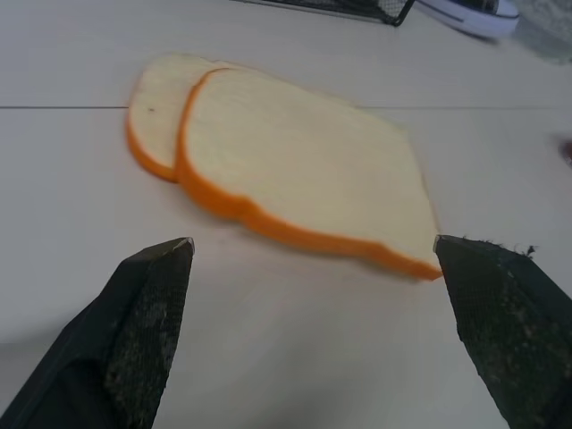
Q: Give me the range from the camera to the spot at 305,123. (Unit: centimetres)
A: 20.5cm
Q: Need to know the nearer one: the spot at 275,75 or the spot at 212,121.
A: the spot at 212,121
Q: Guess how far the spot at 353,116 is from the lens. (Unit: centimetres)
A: 23.2cm
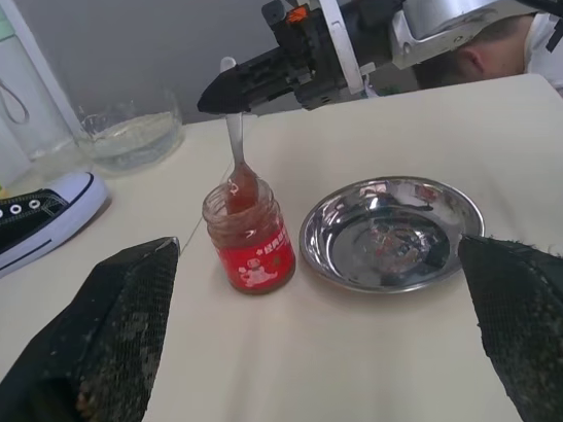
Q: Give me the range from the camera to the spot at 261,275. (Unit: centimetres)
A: 30.8cm
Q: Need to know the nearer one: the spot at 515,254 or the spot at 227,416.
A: the spot at 515,254
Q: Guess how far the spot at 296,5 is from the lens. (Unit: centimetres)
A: 24.5cm
